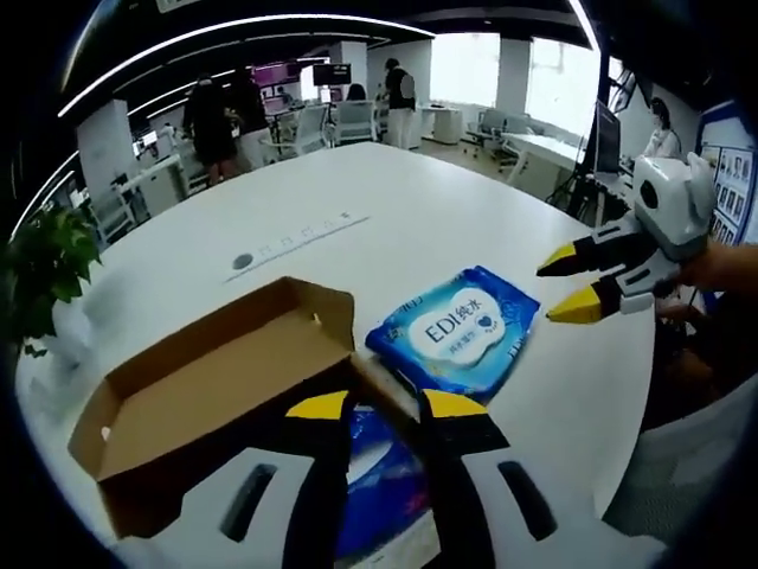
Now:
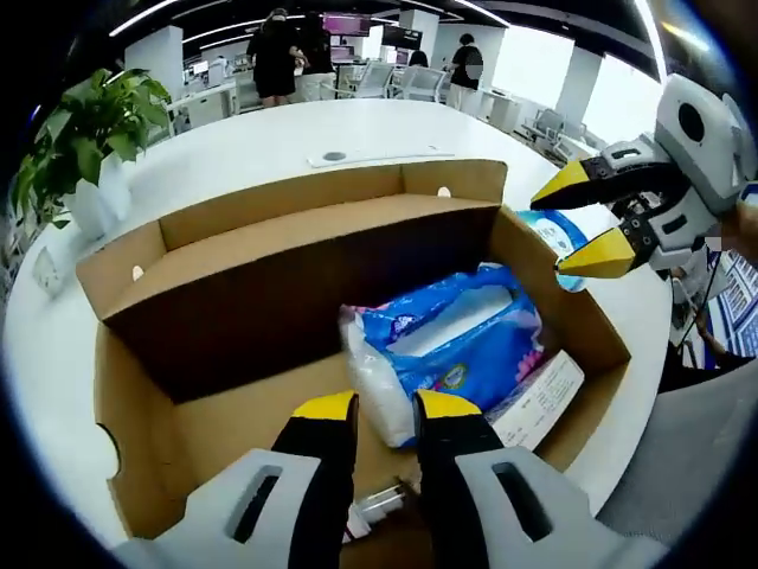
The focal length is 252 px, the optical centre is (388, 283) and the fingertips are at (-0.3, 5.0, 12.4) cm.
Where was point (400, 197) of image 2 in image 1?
[288, 320]
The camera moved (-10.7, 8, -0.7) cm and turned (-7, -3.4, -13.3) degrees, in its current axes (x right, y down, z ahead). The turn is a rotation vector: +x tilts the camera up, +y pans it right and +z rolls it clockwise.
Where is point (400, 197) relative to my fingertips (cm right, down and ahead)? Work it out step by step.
Match in image 1: (288, 320)
Lens distortion: too large to triangulate
Depth by eye ~ 25.8 cm
Right of the camera ~ 1.3 cm
Down from the camera ~ -9.2 cm
From the fingertips = (right, down, depth) - fingertips = (1.3, -9.2, 25.8) - (-0.3, 5.0, 12.4) = (1.6, -14.2, 13.4) cm
Between the fingers? no
